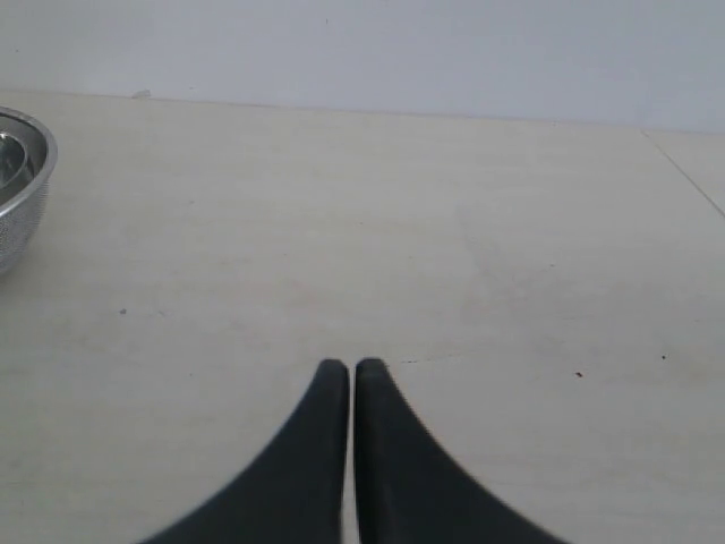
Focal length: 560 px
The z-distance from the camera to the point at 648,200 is 51 centimeters.
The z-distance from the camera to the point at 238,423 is 29 centimeters.
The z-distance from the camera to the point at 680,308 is 39 centimeters.
